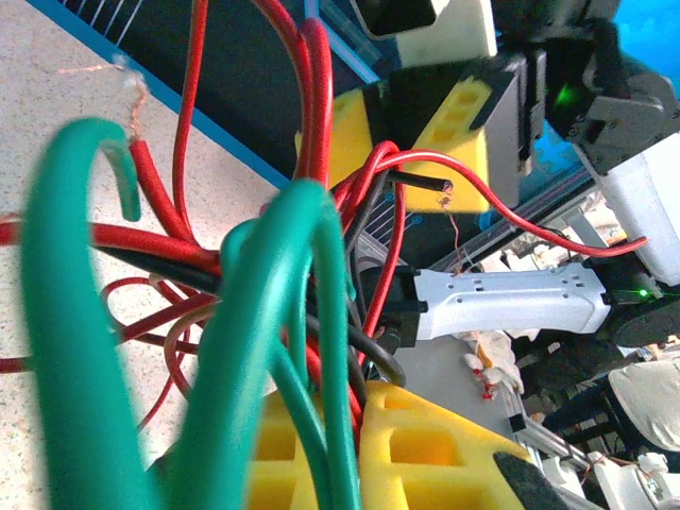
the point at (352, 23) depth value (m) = 0.556
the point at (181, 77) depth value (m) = 0.607
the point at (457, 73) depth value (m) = 0.201
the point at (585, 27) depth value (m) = 0.237
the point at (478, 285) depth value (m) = 0.426
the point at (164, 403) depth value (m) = 0.342
